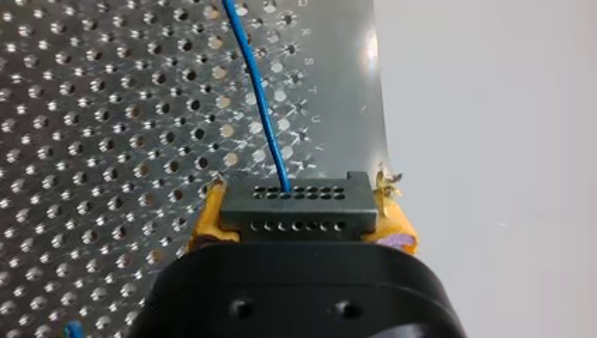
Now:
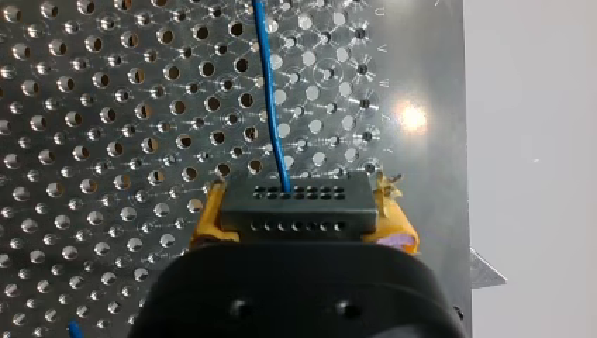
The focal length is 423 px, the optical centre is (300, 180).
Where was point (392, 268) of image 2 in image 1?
on the gripper
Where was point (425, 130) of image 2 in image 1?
hidden
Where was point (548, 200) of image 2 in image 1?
[477, 272]
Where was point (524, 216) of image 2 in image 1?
[457, 287]
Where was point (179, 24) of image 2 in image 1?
[149, 132]
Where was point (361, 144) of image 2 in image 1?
hidden
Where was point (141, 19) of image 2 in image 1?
[118, 128]
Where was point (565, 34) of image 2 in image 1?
[476, 131]
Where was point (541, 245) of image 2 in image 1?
[475, 313]
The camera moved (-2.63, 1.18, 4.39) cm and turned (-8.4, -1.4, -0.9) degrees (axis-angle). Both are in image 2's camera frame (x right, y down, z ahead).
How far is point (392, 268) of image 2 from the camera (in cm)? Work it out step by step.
Match in image 1: it moves with the camera, so can't triangulate
Depth ≈ 8.4 cm
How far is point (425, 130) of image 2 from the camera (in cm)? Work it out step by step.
Match in image 1: hidden, so can't triangulate
Depth ≈ 27.6 cm
